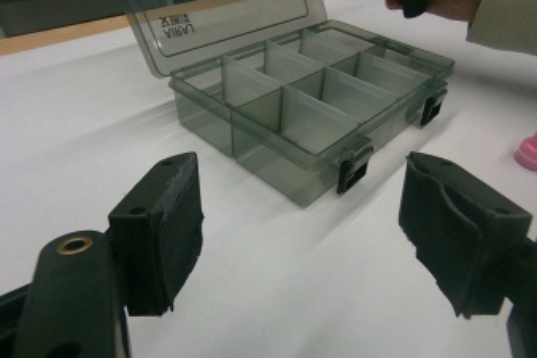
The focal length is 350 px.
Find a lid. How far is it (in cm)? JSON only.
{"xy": [188, 31], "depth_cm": 25.3}
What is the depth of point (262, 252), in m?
0.182
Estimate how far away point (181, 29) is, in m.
0.250
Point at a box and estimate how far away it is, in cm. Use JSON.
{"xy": [243, 69], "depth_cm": 25.1}
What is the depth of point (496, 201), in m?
0.076
